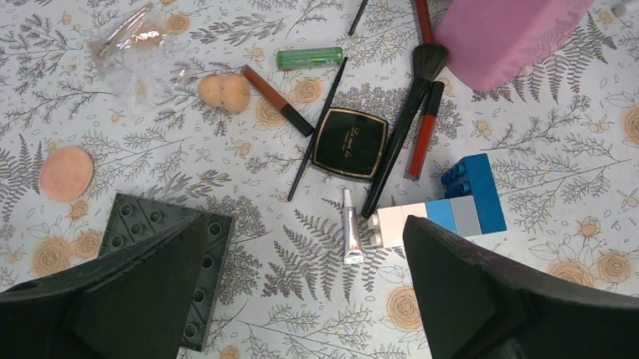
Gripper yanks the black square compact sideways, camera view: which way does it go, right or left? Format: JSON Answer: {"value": "left"}
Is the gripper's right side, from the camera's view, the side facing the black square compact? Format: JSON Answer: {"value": "yes"}
